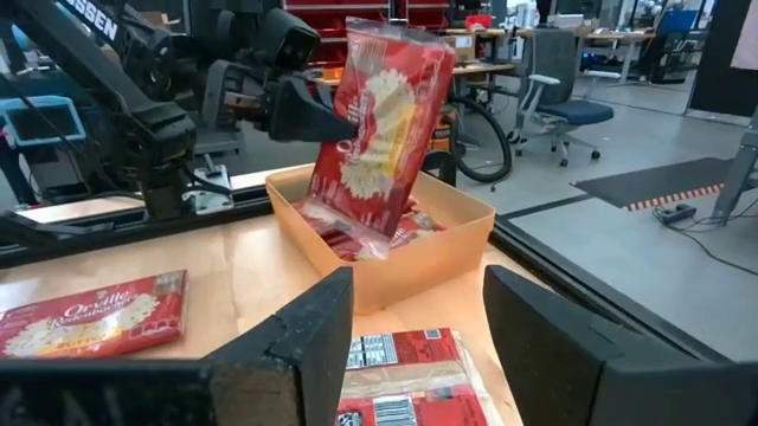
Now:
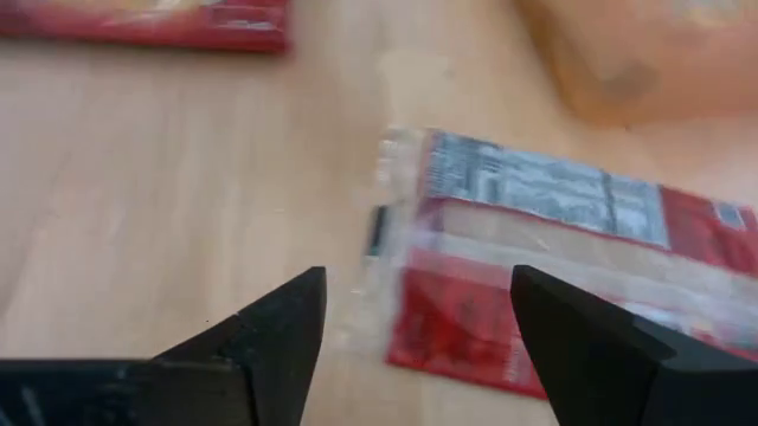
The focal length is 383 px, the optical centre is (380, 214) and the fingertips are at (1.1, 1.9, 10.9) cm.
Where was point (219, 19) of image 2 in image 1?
[136, 334]
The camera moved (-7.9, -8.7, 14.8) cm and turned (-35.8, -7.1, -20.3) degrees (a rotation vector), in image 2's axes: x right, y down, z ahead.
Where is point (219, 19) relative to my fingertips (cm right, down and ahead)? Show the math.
Match in image 1: (136, 334)
Lens distortion: small, but the shift is too small to rely on once the turn is undone
Depth ~ 17.9 cm
Right of the camera = (x - centre x) * depth / focal length = (219 - 380) * 17.9 / 383 = -7.5 cm
Down from the camera = (y - centre y) * depth / focal length = (19 - 214) * 17.9 / 383 = -9.1 cm
From the fingertips = (right, down, depth) - fingertips = (-7.5, -9.1, 17.9) - (1.1, 1.9, 10.9) = (-8.6, -11.0, 7.0) cm
Between the fingers? no
